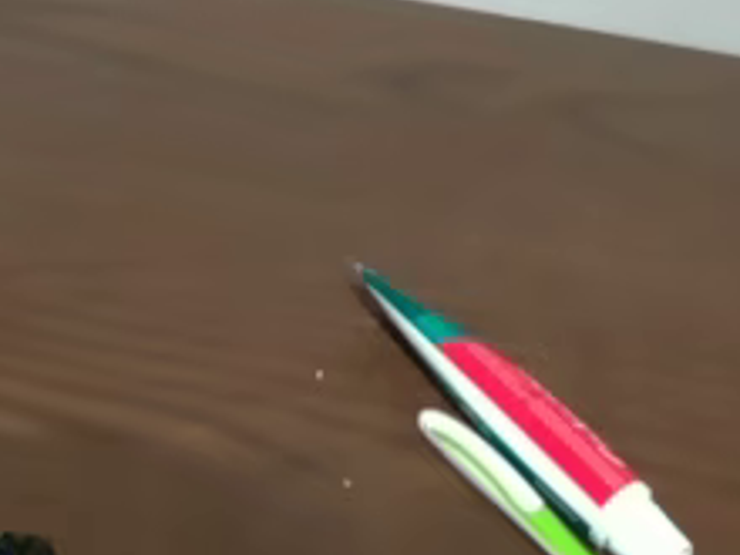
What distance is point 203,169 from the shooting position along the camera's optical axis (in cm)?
45.5

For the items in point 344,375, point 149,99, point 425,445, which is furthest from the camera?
point 149,99

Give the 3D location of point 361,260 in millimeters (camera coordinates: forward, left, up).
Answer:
(414, 1, 7)

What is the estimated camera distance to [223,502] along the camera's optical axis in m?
0.319

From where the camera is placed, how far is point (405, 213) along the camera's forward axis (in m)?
0.441

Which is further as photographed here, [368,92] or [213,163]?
[368,92]

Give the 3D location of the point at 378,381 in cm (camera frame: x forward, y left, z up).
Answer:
(36.2, -0.4, -3.3)

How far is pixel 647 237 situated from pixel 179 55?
238 millimetres

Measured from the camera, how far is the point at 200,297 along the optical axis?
39.0cm

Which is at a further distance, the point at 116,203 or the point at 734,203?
the point at 734,203

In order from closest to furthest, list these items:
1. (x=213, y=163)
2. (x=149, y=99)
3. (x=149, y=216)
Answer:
1. (x=149, y=216)
2. (x=213, y=163)
3. (x=149, y=99)

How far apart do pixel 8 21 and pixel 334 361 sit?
0.275m

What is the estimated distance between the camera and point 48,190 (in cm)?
43.2

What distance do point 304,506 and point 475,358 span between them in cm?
6.8

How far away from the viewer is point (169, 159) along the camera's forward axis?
45.7 centimetres

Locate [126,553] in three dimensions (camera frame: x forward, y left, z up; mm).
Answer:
(304, 61, -71)

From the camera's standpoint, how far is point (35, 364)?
0.357 meters

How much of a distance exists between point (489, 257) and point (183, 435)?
141 millimetres

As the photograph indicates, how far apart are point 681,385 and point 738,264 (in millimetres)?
87

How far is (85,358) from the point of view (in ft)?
1.185

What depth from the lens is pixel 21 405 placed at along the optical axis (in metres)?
0.344

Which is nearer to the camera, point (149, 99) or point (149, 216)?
point (149, 216)

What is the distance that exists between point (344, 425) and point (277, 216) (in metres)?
0.115
